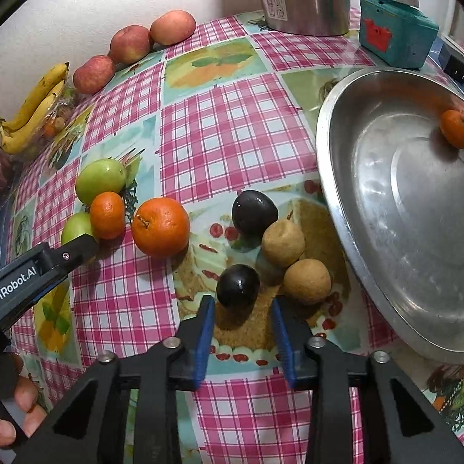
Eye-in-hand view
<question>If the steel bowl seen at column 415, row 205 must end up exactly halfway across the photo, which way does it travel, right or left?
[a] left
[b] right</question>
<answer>[a] left</answer>
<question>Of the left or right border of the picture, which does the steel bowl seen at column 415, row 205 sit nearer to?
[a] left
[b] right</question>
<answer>[b] right</answer>
